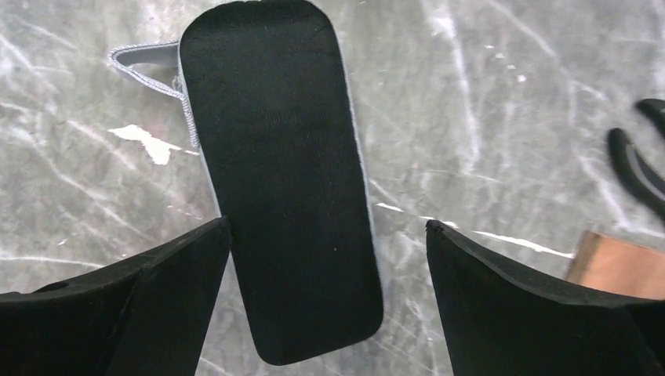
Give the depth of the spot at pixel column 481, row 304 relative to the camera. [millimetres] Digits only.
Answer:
92
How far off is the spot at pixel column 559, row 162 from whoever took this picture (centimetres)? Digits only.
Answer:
22.6
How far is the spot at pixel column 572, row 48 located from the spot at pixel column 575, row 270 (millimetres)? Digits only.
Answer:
151
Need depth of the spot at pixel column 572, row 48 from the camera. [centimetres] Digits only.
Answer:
21.1
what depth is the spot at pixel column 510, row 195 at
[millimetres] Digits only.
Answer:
225
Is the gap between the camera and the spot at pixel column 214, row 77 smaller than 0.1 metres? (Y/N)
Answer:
N.
